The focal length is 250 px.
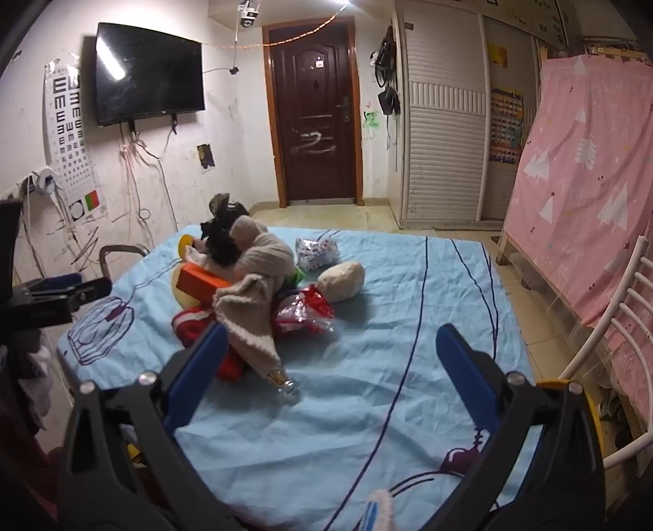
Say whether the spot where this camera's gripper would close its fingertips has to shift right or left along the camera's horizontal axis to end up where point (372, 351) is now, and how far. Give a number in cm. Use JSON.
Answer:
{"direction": "right", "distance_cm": 3.6}

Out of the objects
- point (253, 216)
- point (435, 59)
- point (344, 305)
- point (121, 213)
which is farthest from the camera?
point (253, 216)

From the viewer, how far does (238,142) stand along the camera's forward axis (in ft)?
7.209

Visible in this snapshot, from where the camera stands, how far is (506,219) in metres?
1.400

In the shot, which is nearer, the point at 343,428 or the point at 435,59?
the point at 343,428

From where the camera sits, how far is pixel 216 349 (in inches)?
3.85

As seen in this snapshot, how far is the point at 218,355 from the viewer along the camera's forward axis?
0.099 metres

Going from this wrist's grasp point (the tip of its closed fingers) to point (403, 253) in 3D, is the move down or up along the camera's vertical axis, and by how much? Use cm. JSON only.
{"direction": "up", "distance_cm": 4.2}

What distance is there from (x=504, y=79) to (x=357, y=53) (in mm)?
1371

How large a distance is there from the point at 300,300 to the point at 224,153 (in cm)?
215.7

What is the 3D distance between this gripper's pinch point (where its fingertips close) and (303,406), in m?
0.087

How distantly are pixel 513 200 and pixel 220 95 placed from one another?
242.8cm

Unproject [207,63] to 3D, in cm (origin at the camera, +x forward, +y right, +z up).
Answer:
(134.3, -96.3, 150.8)

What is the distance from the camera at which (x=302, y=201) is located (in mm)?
2709

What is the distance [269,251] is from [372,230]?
194.9cm

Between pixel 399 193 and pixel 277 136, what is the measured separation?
134.8 cm

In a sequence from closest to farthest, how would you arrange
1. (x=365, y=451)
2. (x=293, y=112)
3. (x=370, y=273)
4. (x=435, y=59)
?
(x=365, y=451) → (x=370, y=273) → (x=435, y=59) → (x=293, y=112)

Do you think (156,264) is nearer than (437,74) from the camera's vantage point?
Yes

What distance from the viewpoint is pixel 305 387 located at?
181 mm

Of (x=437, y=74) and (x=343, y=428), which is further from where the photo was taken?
(x=437, y=74)

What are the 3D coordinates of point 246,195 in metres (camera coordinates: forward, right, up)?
(2.459, -0.872, 0.644)

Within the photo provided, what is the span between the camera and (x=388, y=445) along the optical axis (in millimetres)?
134

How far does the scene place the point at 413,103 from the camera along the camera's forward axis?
1.542 meters

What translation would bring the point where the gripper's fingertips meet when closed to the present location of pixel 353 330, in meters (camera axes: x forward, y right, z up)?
(0.106, 0.021, -0.034)

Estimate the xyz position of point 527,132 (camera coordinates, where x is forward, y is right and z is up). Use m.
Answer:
(1.524, 1.768, 1.119)

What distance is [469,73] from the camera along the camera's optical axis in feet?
4.388

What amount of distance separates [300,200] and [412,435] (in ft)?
8.876
